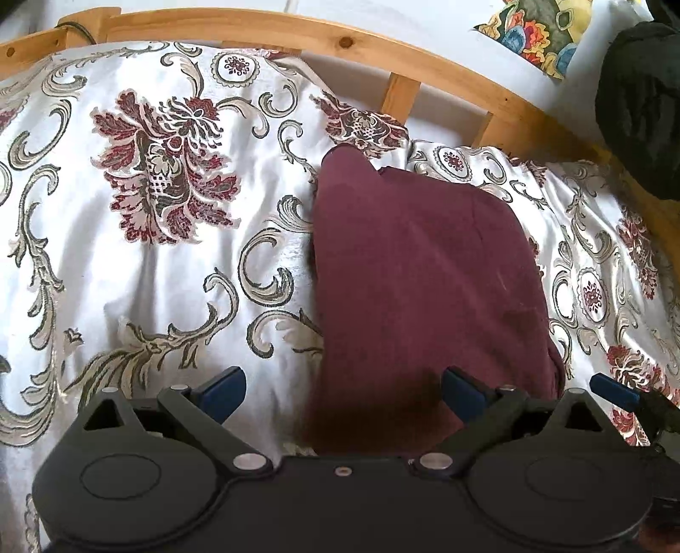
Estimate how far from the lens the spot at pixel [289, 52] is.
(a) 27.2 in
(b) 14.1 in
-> b
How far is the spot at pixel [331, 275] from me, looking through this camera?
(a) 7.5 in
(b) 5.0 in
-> a
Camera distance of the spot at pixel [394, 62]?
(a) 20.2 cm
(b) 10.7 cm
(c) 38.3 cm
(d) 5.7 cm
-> c
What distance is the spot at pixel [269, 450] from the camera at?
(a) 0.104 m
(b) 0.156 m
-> b
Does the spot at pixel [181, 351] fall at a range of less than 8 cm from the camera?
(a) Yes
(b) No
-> b
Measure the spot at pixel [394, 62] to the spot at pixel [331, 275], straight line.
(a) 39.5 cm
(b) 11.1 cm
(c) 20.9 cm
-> a
